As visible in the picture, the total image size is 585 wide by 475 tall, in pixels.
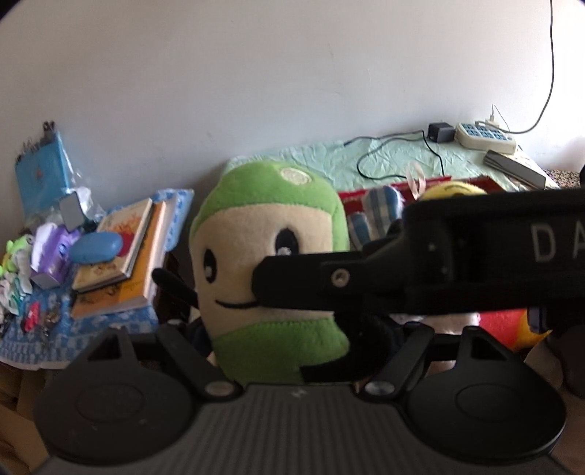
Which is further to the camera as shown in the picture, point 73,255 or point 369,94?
point 369,94

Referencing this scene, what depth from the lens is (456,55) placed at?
0.474 meters

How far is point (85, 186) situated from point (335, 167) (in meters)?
0.683

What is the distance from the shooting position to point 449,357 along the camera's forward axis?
81 millimetres

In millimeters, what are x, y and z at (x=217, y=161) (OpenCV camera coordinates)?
(-205, -199, 625)

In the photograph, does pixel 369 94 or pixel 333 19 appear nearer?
pixel 333 19

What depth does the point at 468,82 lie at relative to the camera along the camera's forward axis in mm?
522

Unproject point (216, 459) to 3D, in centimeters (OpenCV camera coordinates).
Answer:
(-1.6, 4.0, 3.7)

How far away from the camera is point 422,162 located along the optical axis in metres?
0.524

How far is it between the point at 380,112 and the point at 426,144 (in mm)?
134

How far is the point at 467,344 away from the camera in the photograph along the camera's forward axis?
0.073 meters

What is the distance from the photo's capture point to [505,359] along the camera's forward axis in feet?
0.208

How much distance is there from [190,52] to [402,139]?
0.530 m

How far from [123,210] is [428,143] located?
724 millimetres

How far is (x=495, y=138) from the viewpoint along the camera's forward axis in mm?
518

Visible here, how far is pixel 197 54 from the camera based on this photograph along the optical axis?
441mm

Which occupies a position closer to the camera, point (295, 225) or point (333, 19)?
point (295, 225)

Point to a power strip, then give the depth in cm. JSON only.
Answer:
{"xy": [485, 136], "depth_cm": 52.8}

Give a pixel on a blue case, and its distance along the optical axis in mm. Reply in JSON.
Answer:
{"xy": [96, 247], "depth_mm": 383}
